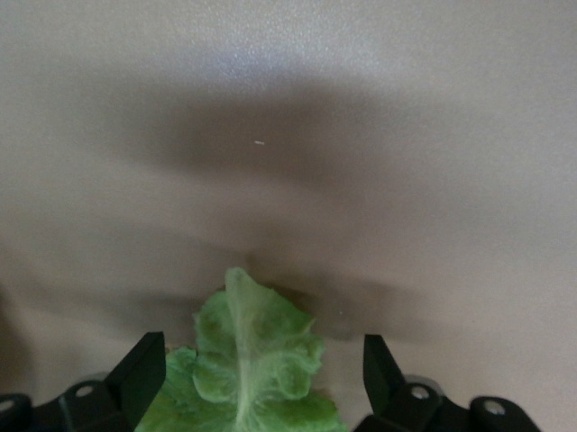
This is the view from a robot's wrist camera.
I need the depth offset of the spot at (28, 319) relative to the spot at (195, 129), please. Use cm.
3.1 centimeters behind.
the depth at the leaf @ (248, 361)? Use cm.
Somewhere near 15.6 centimeters.
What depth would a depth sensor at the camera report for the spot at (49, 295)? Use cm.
It's roughly 16.3 centimeters from the lens.
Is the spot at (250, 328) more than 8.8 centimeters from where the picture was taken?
yes
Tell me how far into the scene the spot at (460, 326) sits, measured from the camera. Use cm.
Somewhere near 16.7 centimeters.
